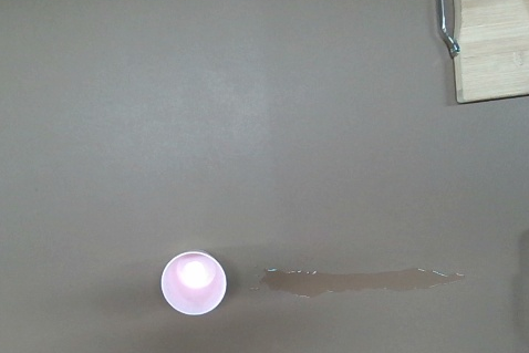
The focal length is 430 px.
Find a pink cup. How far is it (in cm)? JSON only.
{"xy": [194, 281], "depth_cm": 58.1}
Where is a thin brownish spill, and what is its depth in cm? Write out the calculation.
Pixel: (302, 283)
Endpoints: (266, 283), (454, 282)
Size in pixels = √((454 − 266)² + (283 − 282)²) = 188 px
Real size ≈ 26.5 cm
Depth = focal length × real size / size in pixels = 430 × 26.5 / 188 = 60.6 cm
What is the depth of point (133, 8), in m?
0.544
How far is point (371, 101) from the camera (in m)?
0.565
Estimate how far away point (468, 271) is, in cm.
59.6
